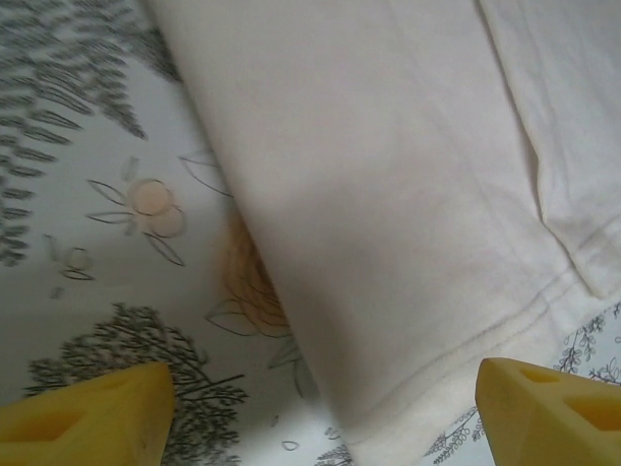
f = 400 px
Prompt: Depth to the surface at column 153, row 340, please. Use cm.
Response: about 11.0 centimeters

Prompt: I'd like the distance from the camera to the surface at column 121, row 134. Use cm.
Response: about 10.7 centimeters

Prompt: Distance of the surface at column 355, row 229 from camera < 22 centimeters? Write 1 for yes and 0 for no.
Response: 1

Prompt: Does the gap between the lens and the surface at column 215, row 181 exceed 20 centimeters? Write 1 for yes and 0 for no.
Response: 0

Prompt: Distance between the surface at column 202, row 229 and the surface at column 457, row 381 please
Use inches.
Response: about 3.7 inches

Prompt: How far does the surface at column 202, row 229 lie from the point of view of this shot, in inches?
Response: about 4.5 inches

